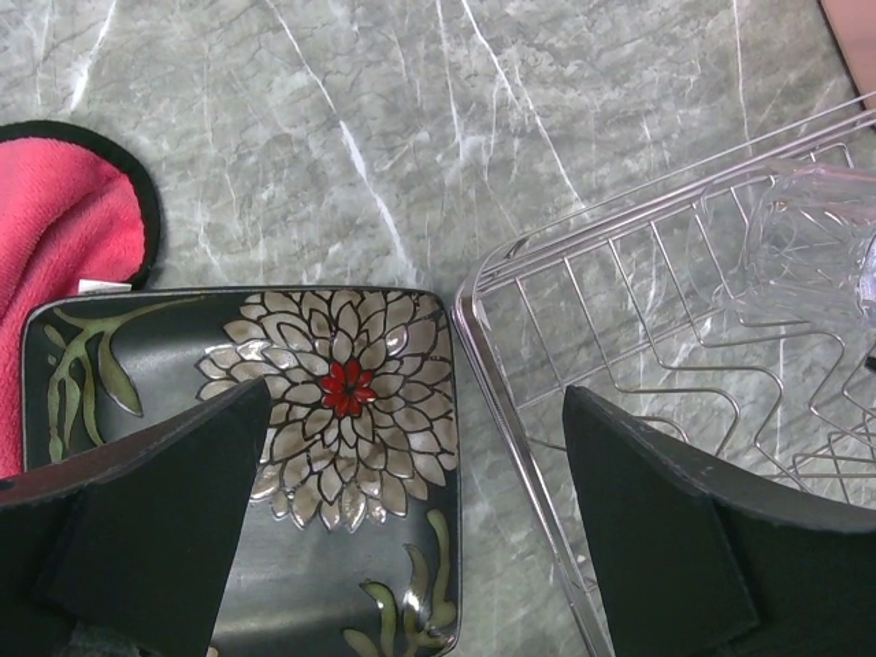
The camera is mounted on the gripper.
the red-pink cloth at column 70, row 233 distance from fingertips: 19.6 cm.
